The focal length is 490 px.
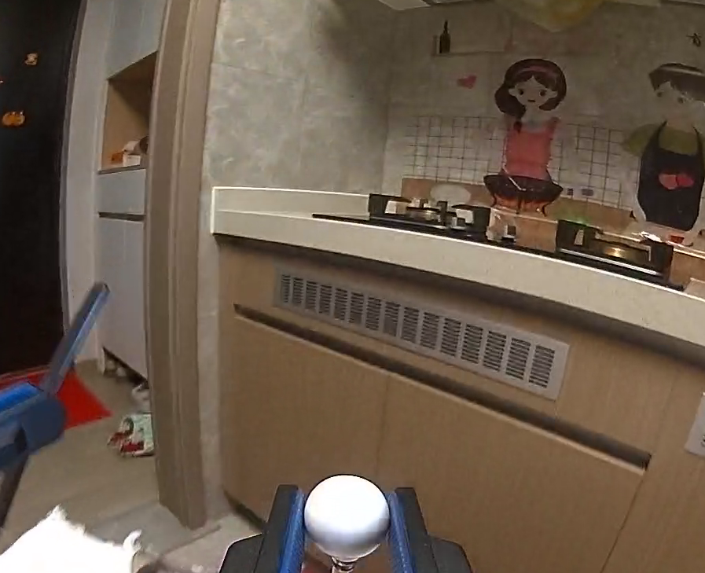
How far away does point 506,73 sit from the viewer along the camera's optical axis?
3.931 ft

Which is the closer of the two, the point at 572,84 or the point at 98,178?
the point at 572,84

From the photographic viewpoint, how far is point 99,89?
1964 millimetres

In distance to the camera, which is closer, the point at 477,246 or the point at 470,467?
the point at 477,246

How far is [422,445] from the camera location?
766 mm

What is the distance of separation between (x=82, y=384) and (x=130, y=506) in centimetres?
100.7

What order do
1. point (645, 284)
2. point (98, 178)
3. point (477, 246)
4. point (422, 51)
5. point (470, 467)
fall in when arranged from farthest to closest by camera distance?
point (98, 178) > point (422, 51) > point (470, 467) > point (477, 246) > point (645, 284)

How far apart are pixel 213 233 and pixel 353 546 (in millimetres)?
1047

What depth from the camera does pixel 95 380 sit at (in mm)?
2045

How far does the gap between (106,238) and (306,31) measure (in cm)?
136.5

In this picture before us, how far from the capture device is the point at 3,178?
1.81 metres

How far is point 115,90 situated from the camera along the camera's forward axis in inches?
78.08

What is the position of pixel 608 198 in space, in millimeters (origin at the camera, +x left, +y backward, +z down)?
(-616, -1052, -236)

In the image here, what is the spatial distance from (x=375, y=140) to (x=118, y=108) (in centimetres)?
136.6

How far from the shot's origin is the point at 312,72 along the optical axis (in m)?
1.21

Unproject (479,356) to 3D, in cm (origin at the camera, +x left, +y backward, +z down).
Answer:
(-18.7, -69.2, 9.9)

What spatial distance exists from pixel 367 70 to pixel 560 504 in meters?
1.25

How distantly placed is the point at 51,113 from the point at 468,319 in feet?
7.27

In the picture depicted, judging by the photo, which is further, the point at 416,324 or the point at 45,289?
the point at 45,289

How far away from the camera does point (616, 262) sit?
764 millimetres

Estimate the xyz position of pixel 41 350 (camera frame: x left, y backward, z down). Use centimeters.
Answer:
(157.2, -207.4, 26.3)

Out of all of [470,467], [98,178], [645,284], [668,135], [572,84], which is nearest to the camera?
[645,284]

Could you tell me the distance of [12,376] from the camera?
194.0 centimetres
